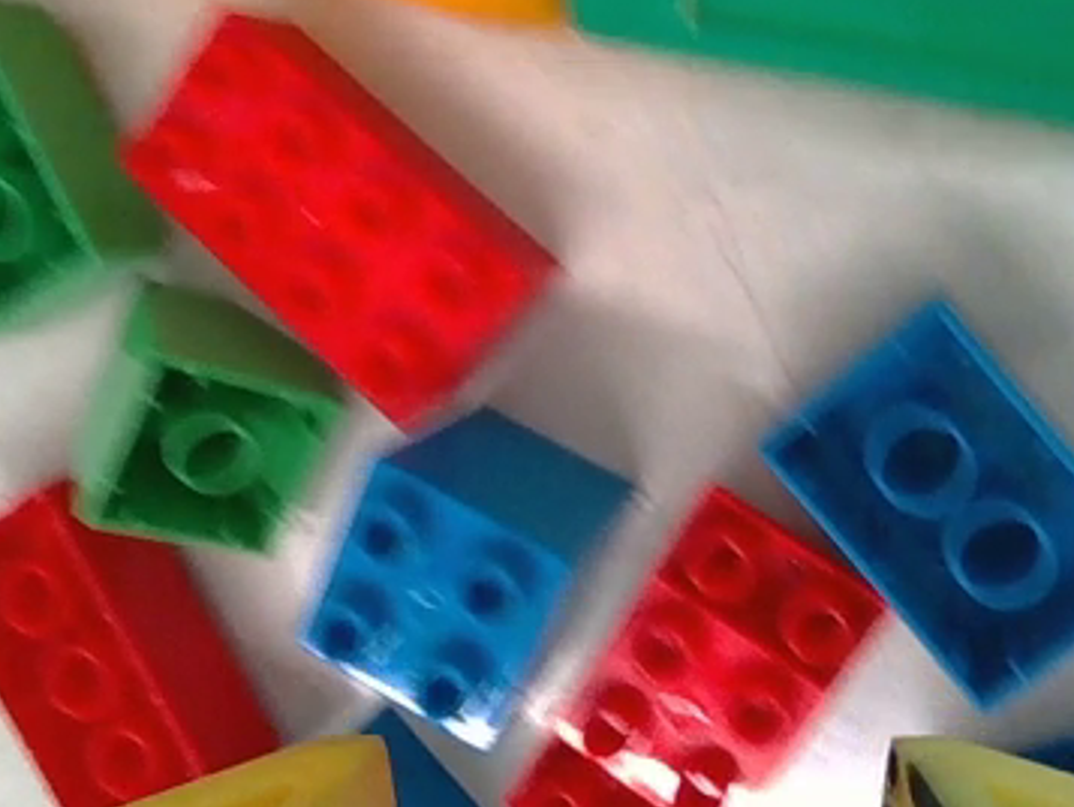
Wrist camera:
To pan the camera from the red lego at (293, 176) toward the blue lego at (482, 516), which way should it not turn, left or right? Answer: left
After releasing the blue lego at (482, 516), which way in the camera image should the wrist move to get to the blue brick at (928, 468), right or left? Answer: right
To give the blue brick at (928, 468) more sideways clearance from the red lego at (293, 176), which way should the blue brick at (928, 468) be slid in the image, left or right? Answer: right
